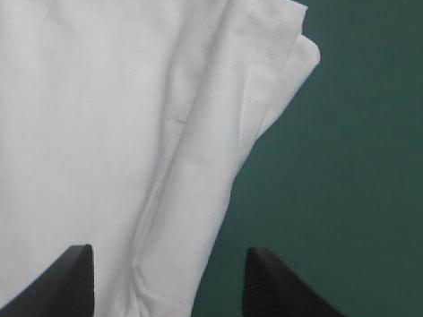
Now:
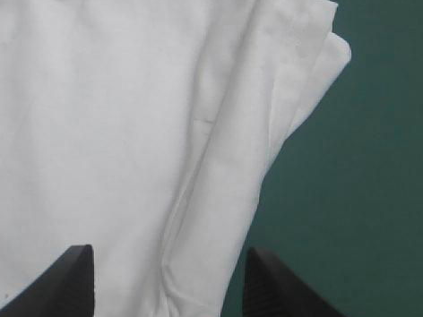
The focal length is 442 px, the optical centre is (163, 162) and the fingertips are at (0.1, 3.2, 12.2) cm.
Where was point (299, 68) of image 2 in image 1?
[270, 69]
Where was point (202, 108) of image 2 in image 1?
[175, 108]
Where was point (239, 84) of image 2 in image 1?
[211, 85]
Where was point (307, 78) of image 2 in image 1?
[278, 79]
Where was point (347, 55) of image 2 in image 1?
[316, 56]
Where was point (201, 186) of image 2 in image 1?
[172, 186]
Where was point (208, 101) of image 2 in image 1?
[180, 101]
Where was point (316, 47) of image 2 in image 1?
[286, 49]
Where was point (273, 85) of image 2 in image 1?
[243, 86]
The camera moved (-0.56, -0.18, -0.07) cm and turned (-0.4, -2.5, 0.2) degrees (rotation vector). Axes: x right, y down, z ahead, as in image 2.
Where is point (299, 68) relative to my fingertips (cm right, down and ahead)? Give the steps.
Match in image 1: (270, 69)
Lens distortion: small
With the camera's turn undone = (270, 69) rotated by (0.4, 2.5, -0.2) degrees = (290, 64)
Parallax in x = 290 - 299 = -9 px, too small to triangulate
Estimated depth ≈ 26.4 cm
Right of the camera = (x - centre x) * depth / focal length = (299 - 163) * 26.4 / 442 = 8.1 cm
Down from the camera = (y - centre y) * depth / focal length = (68 - 162) * 26.4 / 442 = -5.6 cm
From the fingertips = (right, down, depth) - fingertips = (8.1, -5.6, 26.4) - (0.1, 3.2, 12.2) = (8.0, -8.8, 14.2) cm
Is that point where the fingertips would close? no
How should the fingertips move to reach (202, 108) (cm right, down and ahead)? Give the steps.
Match in image 1: (175, 108)
Lens distortion: small
With the camera's turn undone = (175, 108) rotated by (0.4, 2.5, -0.2) degrees = (194, 105)
Parallax in x = 194 - 202 = -8 px, too small to triangulate
Estimated depth ≈ 28.3 cm
Right of the camera = (x - centre x) * depth / focal length = (202 - 163) * 28.3 / 442 = 2.5 cm
Down from the camera = (y - centre y) * depth / focal length = (108 - 162) * 28.3 / 442 = -3.5 cm
From the fingertips = (right, down, depth) - fingertips = (2.5, -3.5, 28.3) - (0.1, 3.2, 12.2) = (2.4, -6.7, 16.1) cm
Is that point where the fingertips would close? no
